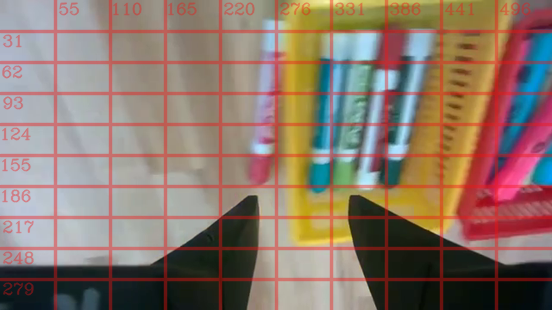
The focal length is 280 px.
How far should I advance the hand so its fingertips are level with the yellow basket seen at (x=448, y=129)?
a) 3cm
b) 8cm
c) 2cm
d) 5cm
b)

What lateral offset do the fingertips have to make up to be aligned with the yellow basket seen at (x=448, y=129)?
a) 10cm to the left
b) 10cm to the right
b)

